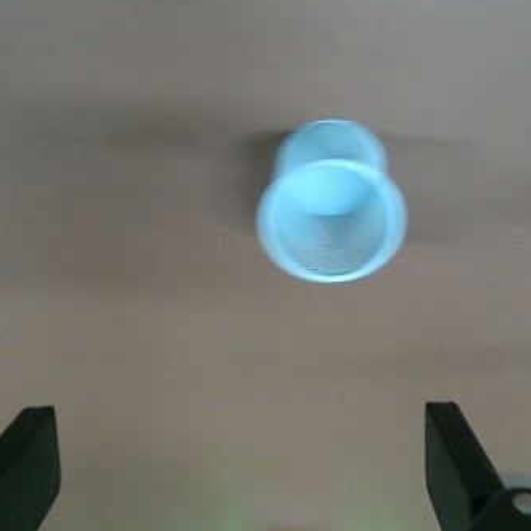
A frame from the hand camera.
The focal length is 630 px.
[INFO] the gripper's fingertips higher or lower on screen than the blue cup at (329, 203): Lower
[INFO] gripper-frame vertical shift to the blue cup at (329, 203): Up 0.8 cm
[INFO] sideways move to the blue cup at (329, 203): Right 5.0 cm
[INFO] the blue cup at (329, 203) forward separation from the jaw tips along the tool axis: 33.5 cm
